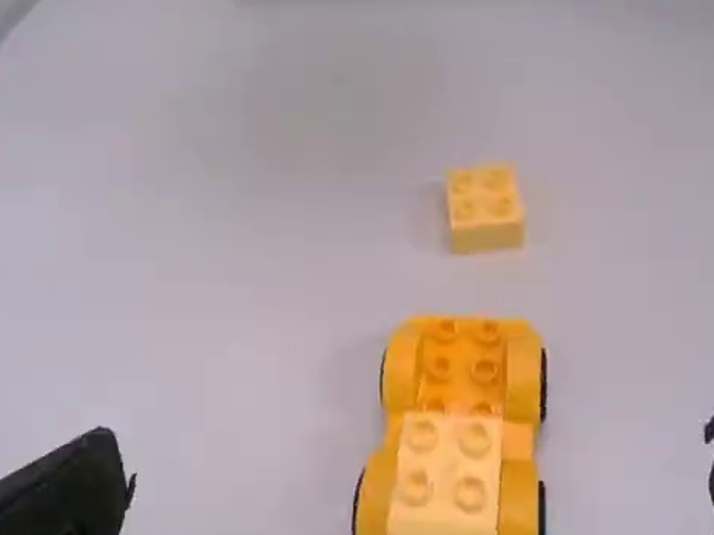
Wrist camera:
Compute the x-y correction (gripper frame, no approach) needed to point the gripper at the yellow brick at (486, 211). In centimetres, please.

3.1 right / 3.5 down

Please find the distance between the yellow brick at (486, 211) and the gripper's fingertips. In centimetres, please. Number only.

18.4

